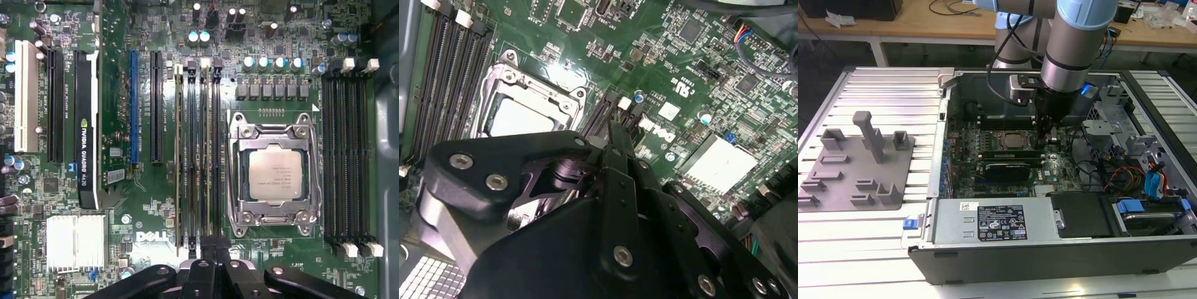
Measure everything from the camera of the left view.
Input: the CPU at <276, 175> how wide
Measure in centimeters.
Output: 4.4 cm.
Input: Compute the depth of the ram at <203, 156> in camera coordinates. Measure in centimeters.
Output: 20.3 cm.
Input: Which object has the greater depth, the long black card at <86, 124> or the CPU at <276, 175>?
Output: The CPU.
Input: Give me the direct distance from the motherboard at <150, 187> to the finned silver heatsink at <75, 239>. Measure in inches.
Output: 2.7 in.
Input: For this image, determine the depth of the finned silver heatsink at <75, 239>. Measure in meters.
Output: 0.191 m.
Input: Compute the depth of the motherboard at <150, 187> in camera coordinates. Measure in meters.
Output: 0.203 m.
